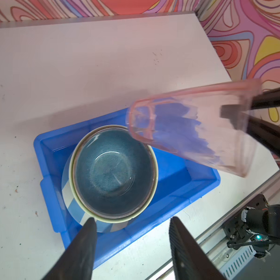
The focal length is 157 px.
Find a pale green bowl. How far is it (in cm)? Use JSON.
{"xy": [154, 187], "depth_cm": 27.7}
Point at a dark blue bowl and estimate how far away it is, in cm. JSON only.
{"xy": [114, 170], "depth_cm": 31.9}
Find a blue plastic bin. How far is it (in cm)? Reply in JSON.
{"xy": [47, 174], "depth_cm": 28.1}
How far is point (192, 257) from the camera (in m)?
0.064
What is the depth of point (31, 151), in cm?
37.0
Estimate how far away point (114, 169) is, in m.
0.320
